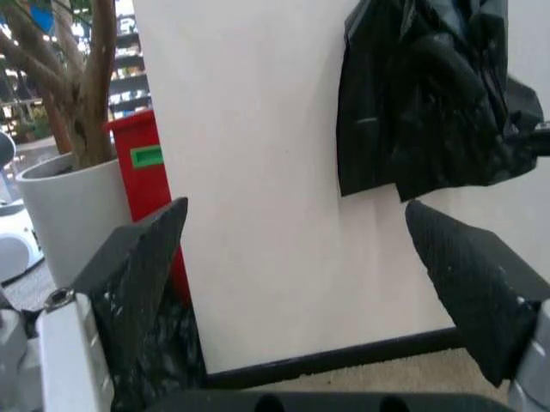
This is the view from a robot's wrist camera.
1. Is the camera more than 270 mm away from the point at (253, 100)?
Yes.
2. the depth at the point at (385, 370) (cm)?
About 77.5 cm.
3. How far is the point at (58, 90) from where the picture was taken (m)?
About 0.850 m.
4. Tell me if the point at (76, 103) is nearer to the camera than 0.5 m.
No.
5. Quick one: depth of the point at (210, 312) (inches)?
About 28.4 in.
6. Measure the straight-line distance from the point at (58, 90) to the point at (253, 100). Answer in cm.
About 68.7 cm.
